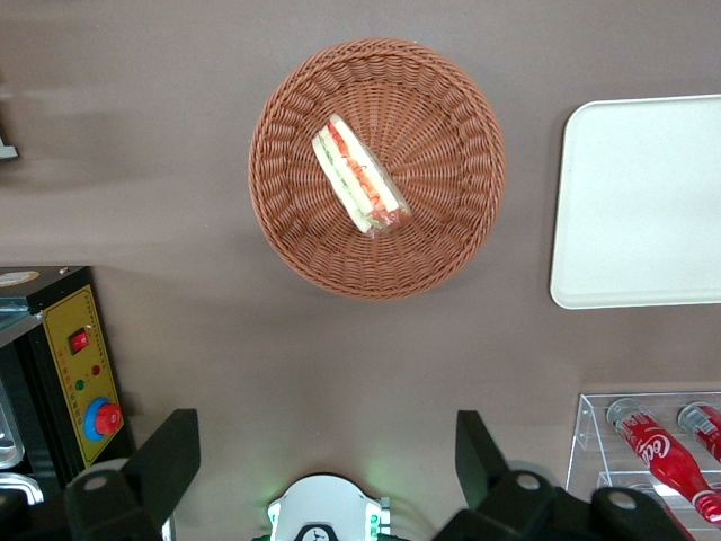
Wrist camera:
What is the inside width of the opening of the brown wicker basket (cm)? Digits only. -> 27.3
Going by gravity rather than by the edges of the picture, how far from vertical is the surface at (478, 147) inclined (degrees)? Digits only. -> 27
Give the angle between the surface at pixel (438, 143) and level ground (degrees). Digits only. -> 0
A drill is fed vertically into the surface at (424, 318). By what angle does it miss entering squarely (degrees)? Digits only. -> 0
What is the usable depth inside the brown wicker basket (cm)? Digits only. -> 4.5
